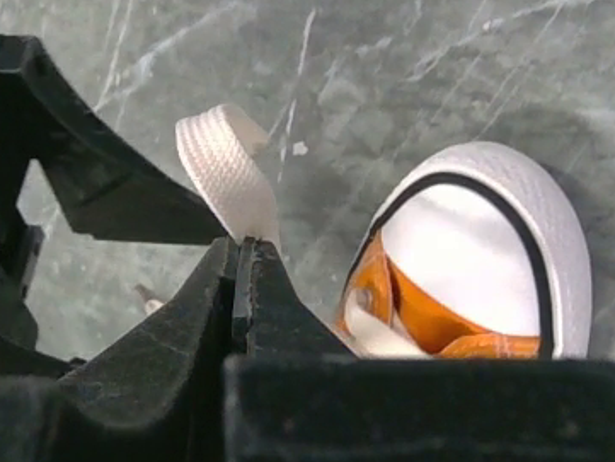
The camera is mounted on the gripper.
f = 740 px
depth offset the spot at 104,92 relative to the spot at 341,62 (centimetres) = 11.8
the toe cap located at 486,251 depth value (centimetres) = 23.9
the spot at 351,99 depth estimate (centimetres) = 31.6
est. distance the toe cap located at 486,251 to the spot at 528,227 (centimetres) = 1.5
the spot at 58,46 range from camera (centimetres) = 46.0
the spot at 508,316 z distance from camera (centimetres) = 24.1
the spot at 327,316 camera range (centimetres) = 34.5
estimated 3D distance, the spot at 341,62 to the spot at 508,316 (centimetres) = 13.4
